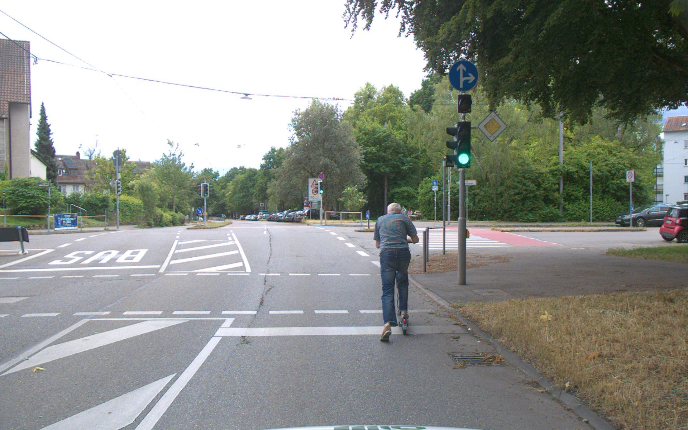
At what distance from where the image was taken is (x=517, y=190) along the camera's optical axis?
1627 inches

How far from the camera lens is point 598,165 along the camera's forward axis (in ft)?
138

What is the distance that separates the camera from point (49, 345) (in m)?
6.46

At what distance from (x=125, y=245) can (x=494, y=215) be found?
93.8 feet

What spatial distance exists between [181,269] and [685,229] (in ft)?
68.9

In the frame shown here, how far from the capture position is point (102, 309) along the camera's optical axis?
875 cm

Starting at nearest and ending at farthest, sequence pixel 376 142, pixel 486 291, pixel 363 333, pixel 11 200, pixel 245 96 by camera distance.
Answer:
pixel 363 333
pixel 486 291
pixel 245 96
pixel 11 200
pixel 376 142

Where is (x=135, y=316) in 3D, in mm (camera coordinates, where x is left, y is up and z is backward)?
(3030, -1425, -8204)

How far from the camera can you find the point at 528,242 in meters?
24.7

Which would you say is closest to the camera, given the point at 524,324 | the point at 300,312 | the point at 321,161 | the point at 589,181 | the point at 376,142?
the point at 524,324

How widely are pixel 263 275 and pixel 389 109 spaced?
195 feet

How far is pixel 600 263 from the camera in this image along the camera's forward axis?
571 inches

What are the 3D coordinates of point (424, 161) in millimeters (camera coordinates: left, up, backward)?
(-8176, 5257, -63474)

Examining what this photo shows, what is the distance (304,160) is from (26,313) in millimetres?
43887

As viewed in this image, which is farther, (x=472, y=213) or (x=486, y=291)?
(x=472, y=213)

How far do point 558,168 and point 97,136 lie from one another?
195 ft

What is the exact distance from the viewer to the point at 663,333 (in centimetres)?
564

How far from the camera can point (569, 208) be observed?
138 ft

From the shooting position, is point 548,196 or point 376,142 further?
point 376,142

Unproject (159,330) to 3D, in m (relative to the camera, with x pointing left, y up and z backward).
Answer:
(2.32, -1.39, -7.08)

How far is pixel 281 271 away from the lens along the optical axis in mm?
13988

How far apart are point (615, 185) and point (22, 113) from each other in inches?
1753

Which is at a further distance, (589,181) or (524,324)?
(589,181)
